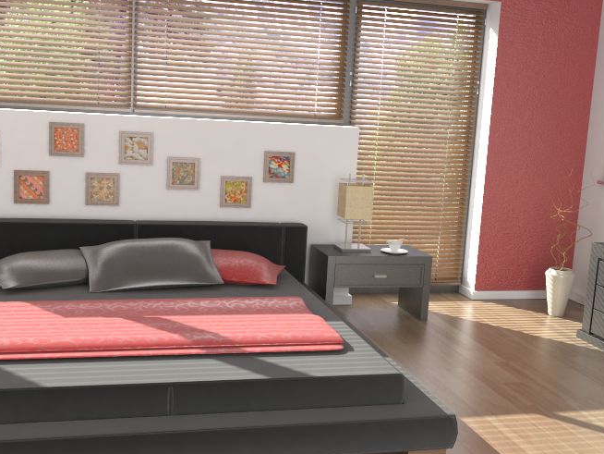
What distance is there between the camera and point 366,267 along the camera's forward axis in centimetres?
513

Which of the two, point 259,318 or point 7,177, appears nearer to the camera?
point 259,318

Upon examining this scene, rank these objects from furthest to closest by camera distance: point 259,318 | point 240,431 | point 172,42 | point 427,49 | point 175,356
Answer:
1. point 427,49
2. point 172,42
3. point 259,318
4. point 175,356
5. point 240,431

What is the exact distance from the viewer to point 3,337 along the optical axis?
3.26 m

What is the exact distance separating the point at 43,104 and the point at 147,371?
268 centimetres

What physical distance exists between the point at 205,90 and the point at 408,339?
6.96ft

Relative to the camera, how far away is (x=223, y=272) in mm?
4601

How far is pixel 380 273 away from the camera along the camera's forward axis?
5.16m

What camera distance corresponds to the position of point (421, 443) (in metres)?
3.13

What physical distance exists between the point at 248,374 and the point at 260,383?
0.22ft

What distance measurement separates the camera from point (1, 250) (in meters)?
4.80

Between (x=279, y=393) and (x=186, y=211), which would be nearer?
(x=279, y=393)

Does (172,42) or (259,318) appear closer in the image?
(259,318)

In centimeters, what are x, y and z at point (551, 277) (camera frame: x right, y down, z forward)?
(169, 34, 551)

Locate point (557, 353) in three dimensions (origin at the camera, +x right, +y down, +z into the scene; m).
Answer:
(1.48, 0.73, 4.70)

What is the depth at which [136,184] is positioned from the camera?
5.12 meters

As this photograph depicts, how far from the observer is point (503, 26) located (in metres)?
5.68

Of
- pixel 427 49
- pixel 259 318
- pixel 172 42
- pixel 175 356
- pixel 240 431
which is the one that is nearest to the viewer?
pixel 240 431

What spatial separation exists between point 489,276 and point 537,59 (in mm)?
1577

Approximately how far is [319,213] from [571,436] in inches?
96.3

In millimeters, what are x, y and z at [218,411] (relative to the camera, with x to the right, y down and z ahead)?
(-313, 689, 3058)

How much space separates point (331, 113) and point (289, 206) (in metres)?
0.78

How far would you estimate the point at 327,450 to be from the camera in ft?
9.94
